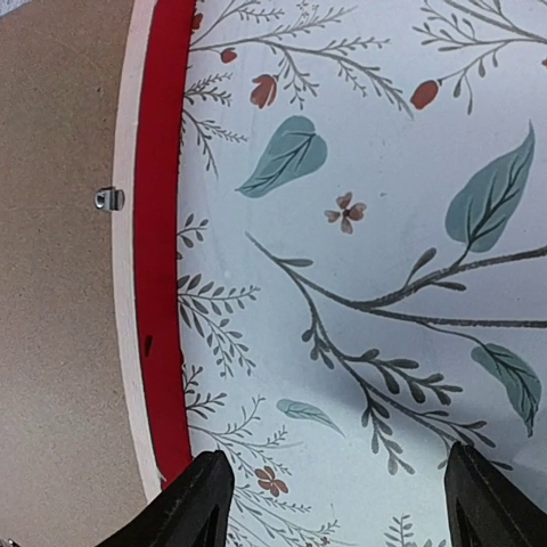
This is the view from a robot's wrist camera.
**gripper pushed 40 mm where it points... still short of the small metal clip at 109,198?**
yes

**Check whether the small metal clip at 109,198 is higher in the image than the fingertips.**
Yes.

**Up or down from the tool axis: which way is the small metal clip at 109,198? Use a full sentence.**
In the gripper frame, pointing straight at the small metal clip at 109,198 requires the gripper to move up.

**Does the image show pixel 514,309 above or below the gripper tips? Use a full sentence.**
Pixel 514,309 appears above the gripper tips in the image.

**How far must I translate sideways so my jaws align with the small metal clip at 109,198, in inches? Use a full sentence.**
Relative to the jaws, the side-to-side position of the small metal clip at 109,198 is 3.3 in left.

